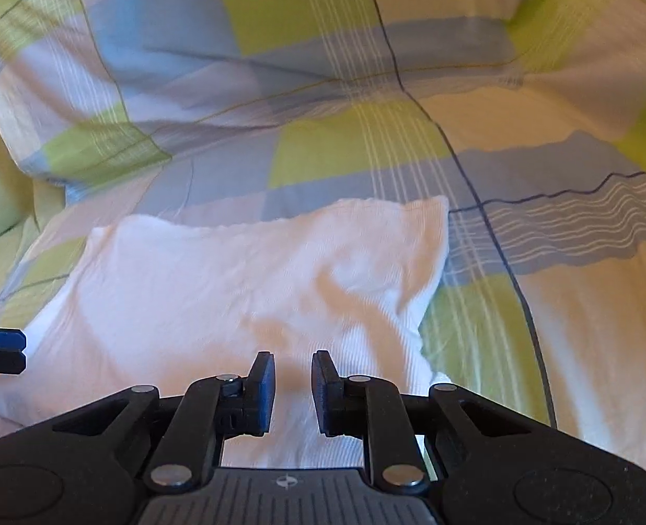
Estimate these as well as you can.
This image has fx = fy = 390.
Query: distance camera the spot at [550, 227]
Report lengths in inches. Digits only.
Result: 8.9
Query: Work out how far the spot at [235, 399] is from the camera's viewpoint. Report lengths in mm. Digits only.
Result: 93
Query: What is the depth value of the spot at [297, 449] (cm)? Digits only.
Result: 15.0
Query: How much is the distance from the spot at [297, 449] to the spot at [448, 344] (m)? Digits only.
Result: 0.092
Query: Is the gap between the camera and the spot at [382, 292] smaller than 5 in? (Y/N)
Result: N
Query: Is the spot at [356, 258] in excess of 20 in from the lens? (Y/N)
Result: N
